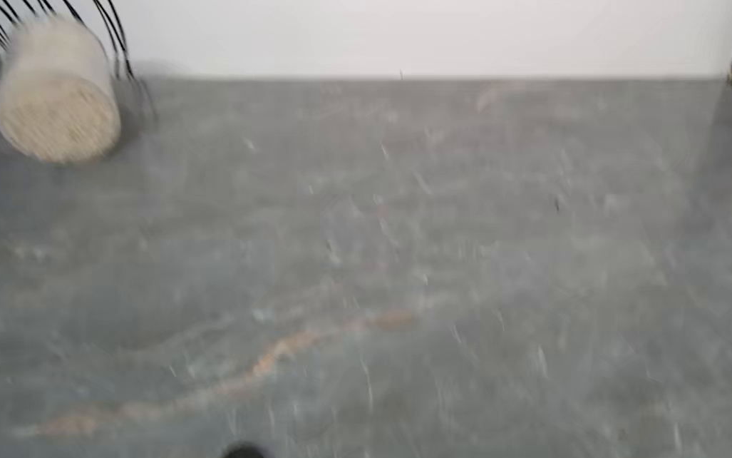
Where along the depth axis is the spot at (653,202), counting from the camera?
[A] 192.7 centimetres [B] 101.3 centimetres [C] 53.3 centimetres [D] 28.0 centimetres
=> [D]
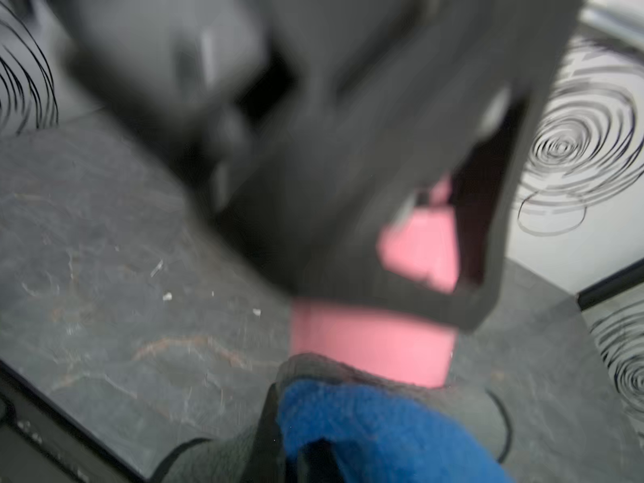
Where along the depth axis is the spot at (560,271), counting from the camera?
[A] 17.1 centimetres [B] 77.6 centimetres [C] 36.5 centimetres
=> [B]
